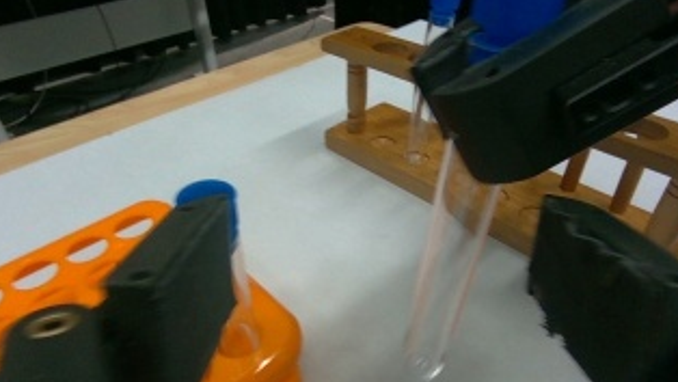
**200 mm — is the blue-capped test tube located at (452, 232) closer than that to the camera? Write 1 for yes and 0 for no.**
1

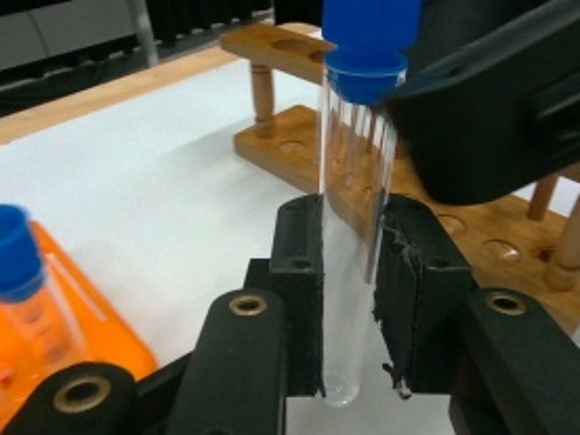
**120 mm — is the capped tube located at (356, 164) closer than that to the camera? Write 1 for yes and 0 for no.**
1

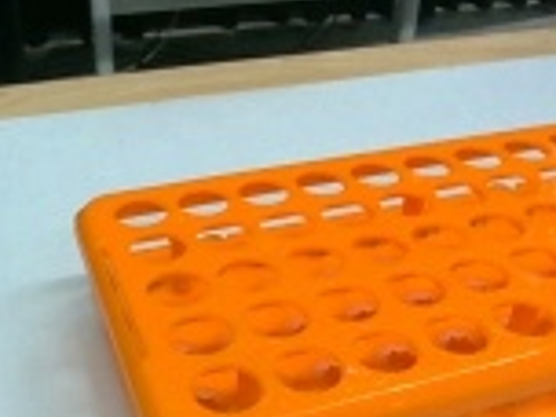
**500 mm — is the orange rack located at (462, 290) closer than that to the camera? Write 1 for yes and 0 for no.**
1

